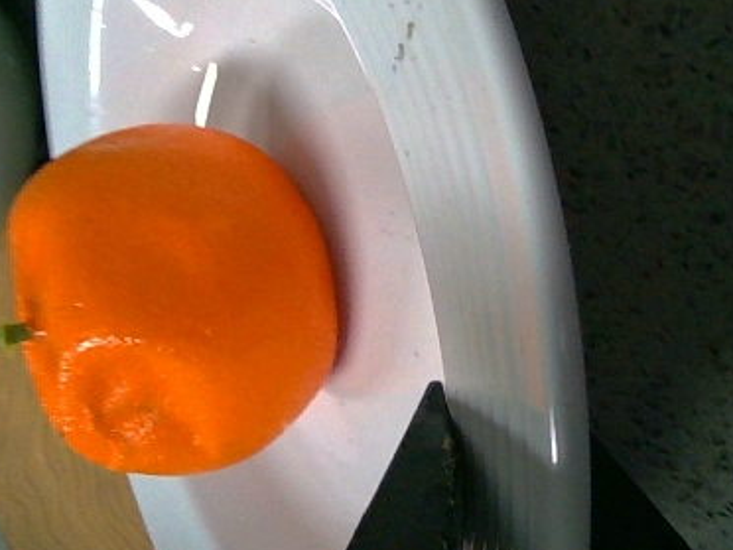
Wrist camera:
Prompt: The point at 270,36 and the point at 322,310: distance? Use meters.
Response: 0.056 m

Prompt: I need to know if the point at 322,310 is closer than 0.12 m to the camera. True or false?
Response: false

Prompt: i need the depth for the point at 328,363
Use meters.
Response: 0.163 m

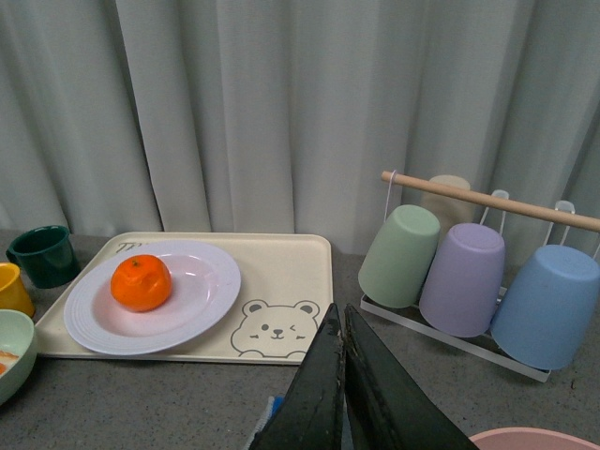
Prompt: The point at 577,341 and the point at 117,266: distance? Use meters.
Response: 0.529 m

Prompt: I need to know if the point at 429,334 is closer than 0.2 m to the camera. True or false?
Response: false

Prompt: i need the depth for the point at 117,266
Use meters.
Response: 0.497 m

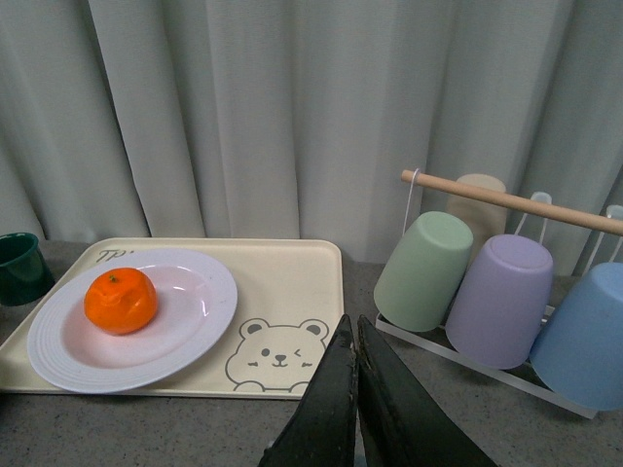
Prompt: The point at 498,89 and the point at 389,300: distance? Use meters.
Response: 0.276 m

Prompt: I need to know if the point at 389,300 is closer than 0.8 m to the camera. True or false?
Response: true

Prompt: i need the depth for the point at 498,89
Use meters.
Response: 0.443 m

